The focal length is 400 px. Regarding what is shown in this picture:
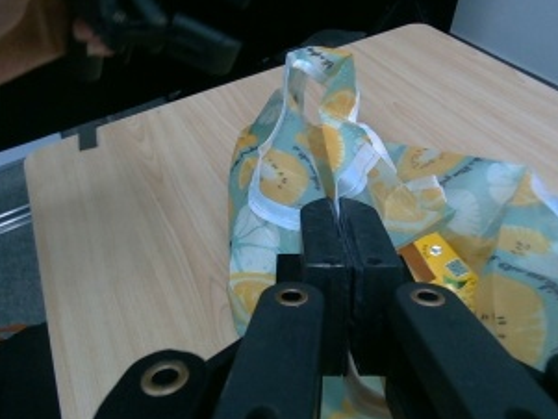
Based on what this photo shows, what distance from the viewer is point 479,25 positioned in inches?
57.64

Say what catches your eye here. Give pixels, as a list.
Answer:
- small yellow carton [436,258]

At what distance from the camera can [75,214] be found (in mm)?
410

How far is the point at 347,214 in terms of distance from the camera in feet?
0.331

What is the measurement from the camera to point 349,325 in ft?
0.265

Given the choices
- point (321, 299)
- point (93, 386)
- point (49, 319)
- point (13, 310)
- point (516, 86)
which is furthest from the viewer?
point (13, 310)

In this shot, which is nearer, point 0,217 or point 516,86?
point 516,86

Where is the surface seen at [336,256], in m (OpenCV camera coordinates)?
(0.012, 0.010, 0.082)

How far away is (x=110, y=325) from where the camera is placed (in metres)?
0.322

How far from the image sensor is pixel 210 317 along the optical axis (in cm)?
31.8

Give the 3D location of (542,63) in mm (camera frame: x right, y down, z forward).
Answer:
(914, -505, 1338)

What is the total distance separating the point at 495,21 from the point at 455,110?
4.050 feet

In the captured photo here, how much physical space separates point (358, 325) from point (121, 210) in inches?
14.61

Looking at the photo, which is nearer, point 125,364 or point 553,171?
point 125,364

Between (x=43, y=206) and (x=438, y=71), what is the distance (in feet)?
1.645

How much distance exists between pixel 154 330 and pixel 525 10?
1558mm

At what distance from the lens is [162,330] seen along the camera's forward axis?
0.314 m

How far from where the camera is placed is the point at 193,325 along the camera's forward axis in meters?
0.314
